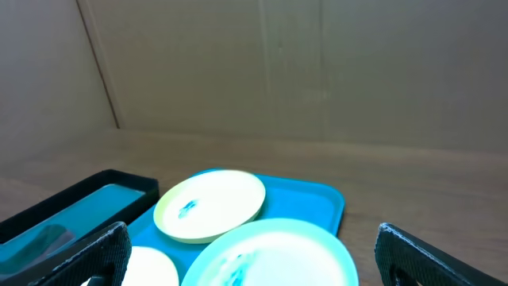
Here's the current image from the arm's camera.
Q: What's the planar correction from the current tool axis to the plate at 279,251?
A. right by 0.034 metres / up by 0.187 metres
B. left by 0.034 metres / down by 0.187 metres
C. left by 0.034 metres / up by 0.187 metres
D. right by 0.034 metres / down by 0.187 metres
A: D.
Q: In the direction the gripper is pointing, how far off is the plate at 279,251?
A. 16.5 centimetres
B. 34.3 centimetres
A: A.
